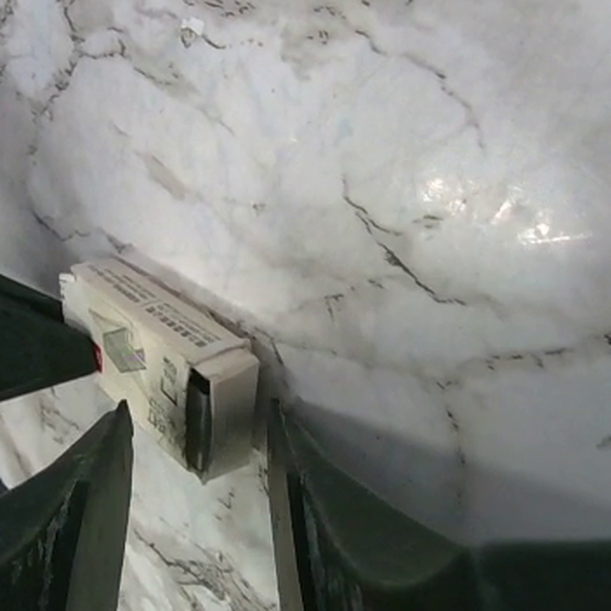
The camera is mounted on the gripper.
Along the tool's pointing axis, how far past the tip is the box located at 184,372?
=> 0.006 metres
